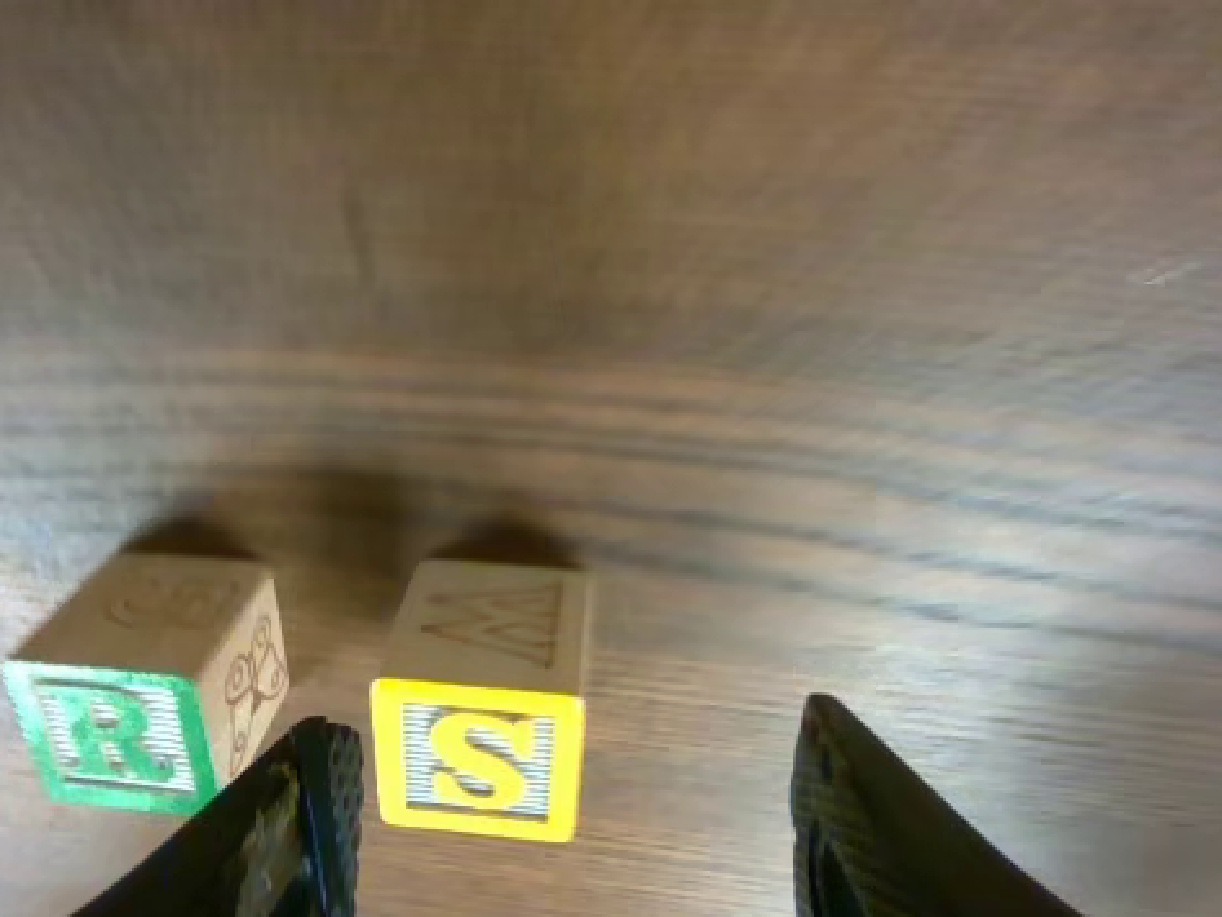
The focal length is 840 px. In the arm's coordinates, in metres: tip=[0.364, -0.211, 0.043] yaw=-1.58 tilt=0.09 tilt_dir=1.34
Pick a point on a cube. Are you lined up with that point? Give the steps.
Cube: at (145, 680)
Where the gripper would land: (568, 540)
Offset right in the image ≈ -0.060 m
Offset up in the image ≈ -0.011 m
Image right, in the arm's axes = (cos(yaw), sin(yaw)) = (cos(-1.58), sin(-1.58)) = (-0.009, -1.000)
Image up, in the arm's axes = (-sin(yaw), cos(yaw)) = (1.000, -0.009)
Move = offset right × image right + offset up × image up = -0.060 × (-0.009, -1.000) + (-0.011) × (1.000, -0.009) = (-0.010, 0.060) m
Goal = tip + move = (0.364, -0.211) + (-0.010, 0.060) = (0.354, -0.151) m
Distance to move = √((-0.010)² + 0.060²) = 0.061 m
Lined up (within 0.02 m)? 0.061 ≥ 0.02, so no
